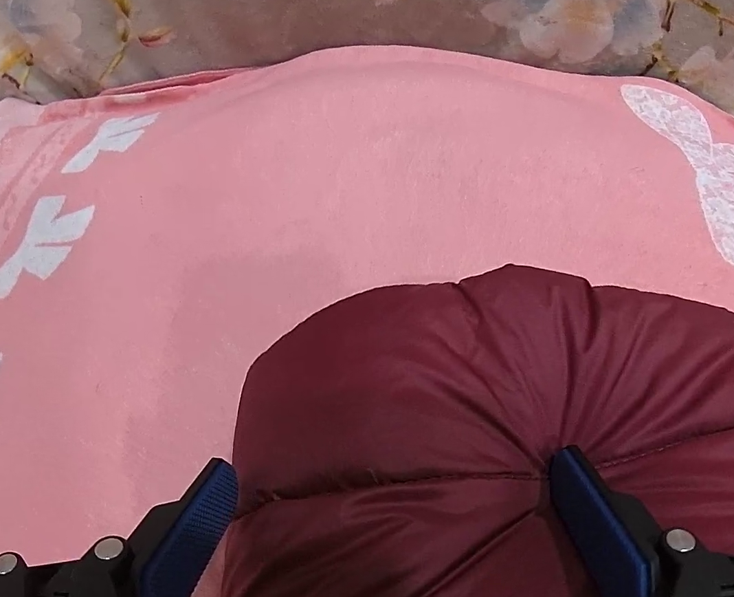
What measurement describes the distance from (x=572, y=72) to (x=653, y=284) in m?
0.315

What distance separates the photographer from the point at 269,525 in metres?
0.097

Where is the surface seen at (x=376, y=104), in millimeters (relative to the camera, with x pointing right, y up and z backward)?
(6, 155, -313)

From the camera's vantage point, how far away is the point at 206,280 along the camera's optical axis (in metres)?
0.231

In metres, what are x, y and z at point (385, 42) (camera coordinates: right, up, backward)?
(0.015, 0.266, -0.380)

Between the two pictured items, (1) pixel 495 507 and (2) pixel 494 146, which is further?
(2) pixel 494 146

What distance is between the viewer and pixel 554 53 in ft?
1.208

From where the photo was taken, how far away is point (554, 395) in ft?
0.342

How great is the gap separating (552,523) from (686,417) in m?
0.052

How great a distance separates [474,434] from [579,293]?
2.20 inches

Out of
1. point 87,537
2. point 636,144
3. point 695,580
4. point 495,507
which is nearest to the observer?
point 695,580

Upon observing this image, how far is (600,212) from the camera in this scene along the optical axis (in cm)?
23.2

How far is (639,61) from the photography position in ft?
1.149

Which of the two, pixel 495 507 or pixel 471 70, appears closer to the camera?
pixel 495 507

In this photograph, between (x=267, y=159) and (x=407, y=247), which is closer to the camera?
(x=407, y=247)

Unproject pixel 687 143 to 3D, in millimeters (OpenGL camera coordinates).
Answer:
(305, 161, -303)

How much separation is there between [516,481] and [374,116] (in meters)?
0.281

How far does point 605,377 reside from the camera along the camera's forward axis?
0.103 m

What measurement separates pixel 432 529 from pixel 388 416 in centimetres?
3.0

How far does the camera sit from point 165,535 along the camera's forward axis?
0.237 feet

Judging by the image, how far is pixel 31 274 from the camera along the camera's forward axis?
10.21 inches

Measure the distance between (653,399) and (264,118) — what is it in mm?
332

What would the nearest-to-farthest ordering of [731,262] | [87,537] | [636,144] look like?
[87,537] → [731,262] → [636,144]
